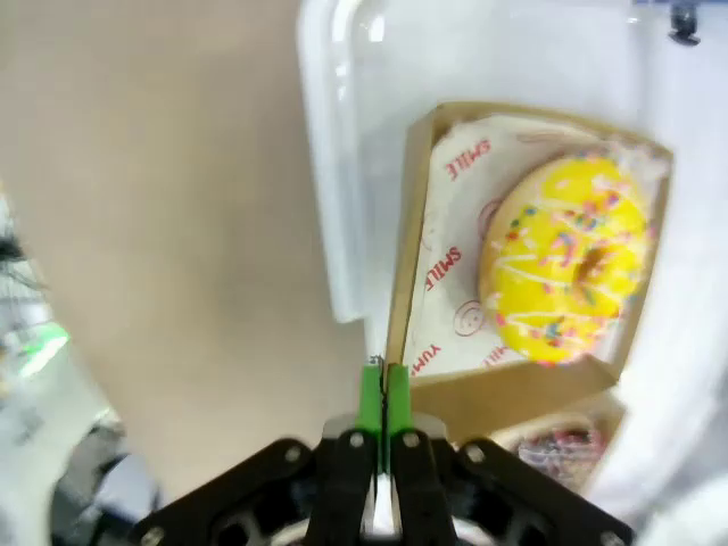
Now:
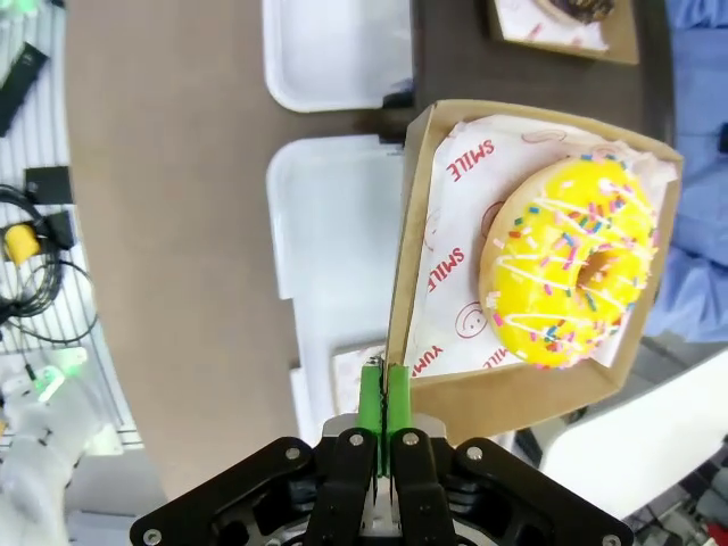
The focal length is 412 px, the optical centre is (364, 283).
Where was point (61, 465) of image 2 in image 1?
[48, 464]
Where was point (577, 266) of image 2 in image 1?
moved
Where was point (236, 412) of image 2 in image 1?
hidden
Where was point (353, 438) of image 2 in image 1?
on the gripper
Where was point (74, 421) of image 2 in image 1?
[73, 401]
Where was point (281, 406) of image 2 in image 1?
hidden
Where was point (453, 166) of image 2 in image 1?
moved
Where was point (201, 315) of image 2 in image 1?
[204, 311]
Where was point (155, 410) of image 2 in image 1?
[153, 426]
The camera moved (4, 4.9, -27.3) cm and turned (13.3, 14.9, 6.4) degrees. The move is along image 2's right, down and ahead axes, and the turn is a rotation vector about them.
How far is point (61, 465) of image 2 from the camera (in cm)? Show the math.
Same point in image 1: (48, 464)
Lens distortion: too large to triangulate
Depth ≈ 45.6 cm
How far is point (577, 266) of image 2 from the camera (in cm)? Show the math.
Same point in image 1: it moved, so can't triangulate
Depth ≈ 14.4 cm
